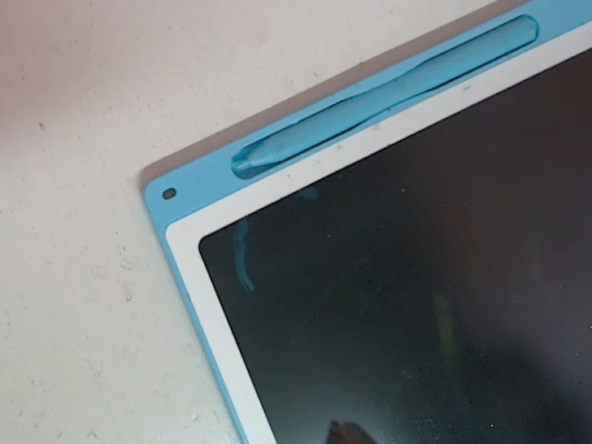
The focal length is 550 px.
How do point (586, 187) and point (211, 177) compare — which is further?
point (586, 187)

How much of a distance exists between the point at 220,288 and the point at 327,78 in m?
0.080

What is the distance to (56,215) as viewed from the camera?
0.174 meters

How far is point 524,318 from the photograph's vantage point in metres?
0.238

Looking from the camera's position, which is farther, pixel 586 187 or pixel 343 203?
pixel 586 187

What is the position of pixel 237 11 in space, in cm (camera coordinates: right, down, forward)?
(-2.0, -7.0, 19.2)

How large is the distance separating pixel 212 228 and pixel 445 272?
0.087 meters

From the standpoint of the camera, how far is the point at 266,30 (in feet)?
0.643

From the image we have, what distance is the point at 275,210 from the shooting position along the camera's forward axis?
0.201m

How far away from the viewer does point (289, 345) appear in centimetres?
20.6

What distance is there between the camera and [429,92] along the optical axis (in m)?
0.219

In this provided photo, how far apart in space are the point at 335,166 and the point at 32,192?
10.8cm

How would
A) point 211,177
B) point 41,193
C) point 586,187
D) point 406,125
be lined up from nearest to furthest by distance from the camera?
1. point 41,193
2. point 211,177
3. point 406,125
4. point 586,187

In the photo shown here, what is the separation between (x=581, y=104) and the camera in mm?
241

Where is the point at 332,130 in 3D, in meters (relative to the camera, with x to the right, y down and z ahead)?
(0.011, -0.031, 0.206)

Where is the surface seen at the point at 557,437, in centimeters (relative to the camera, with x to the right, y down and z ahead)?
(8.8, 7.1, 24.6)

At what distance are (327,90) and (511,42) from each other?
0.072 m

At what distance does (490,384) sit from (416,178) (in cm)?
7.5

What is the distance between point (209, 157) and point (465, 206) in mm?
96

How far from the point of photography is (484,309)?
233mm

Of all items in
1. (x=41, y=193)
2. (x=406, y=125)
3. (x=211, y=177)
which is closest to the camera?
(x=41, y=193)

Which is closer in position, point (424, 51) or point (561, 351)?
point (424, 51)

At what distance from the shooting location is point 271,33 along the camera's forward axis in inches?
7.74
